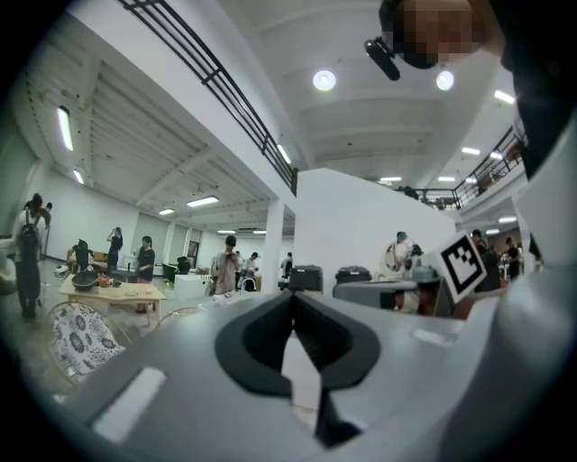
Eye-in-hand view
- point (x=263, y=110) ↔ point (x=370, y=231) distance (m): 3.86
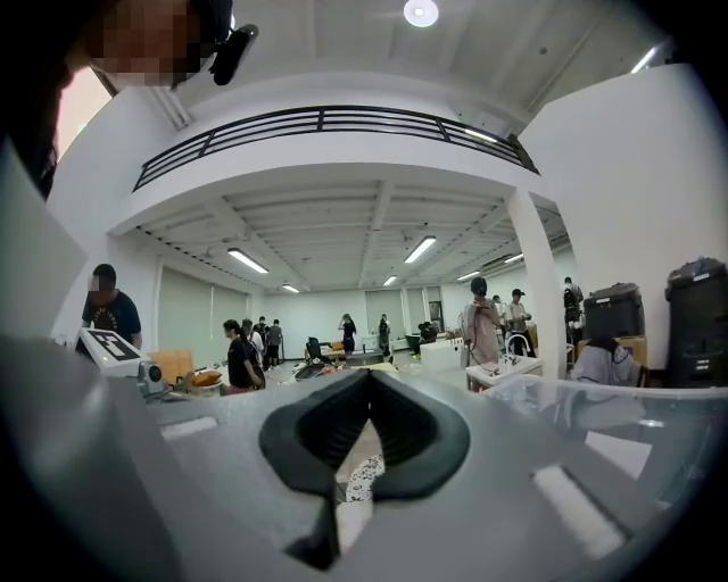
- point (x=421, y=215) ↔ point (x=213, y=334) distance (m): 5.51
